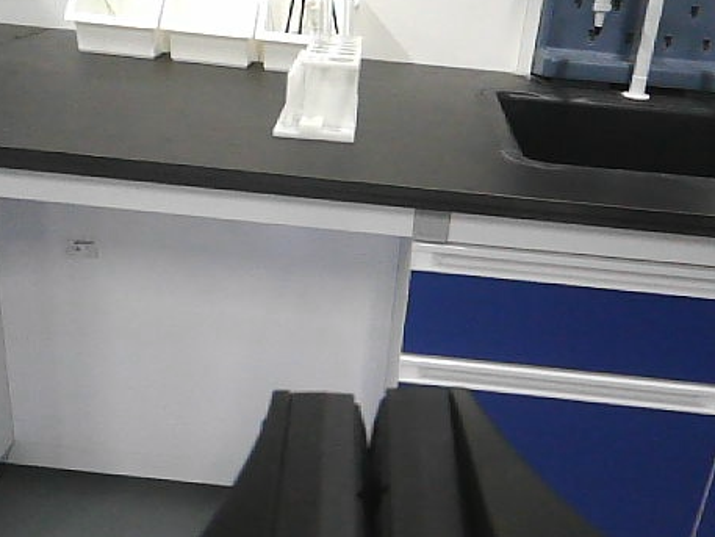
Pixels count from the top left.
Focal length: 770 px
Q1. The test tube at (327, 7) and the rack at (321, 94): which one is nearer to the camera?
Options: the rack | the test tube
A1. the rack

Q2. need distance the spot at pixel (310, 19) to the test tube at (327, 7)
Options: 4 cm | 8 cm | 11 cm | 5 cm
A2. 4 cm

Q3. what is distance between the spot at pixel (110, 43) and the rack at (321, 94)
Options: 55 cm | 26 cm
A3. 55 cm

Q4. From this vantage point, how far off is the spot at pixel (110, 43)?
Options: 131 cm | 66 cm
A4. 131 cm

